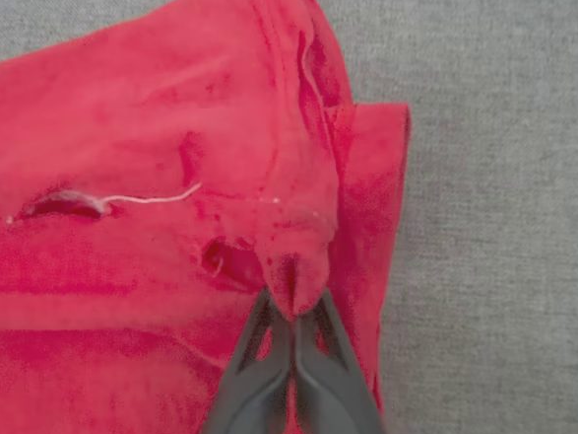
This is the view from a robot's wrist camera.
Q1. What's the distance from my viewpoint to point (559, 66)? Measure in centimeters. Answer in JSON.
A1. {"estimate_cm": 14.1}

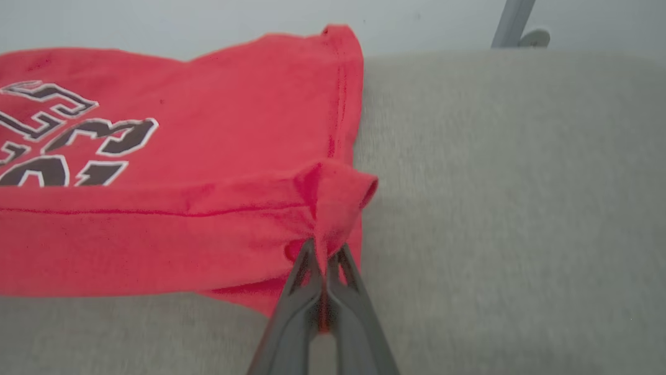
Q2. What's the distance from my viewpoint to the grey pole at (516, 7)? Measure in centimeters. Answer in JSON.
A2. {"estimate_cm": 41.2}

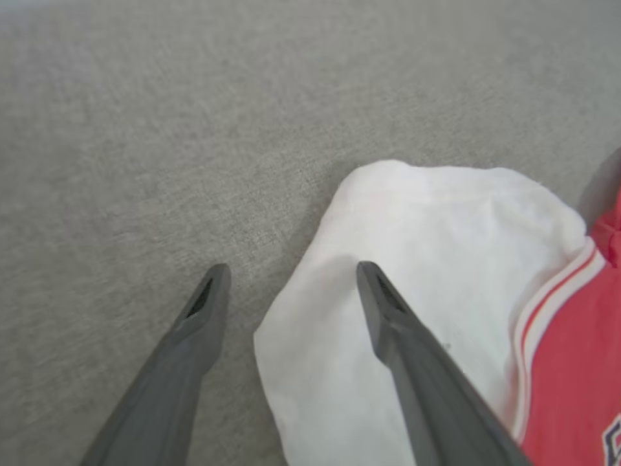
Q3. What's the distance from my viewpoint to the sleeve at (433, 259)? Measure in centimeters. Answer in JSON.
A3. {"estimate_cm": 14.8}

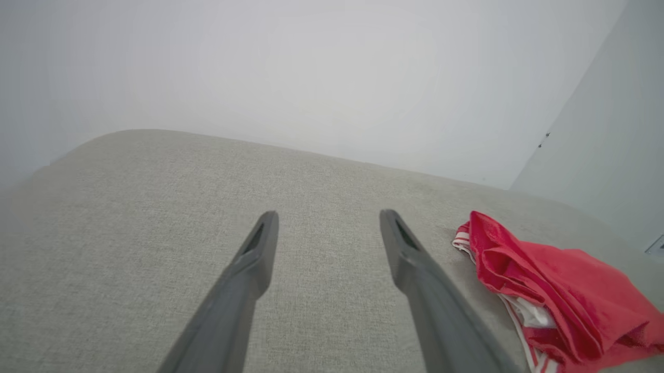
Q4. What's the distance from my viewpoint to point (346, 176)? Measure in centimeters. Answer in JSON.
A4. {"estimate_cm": 42.7}

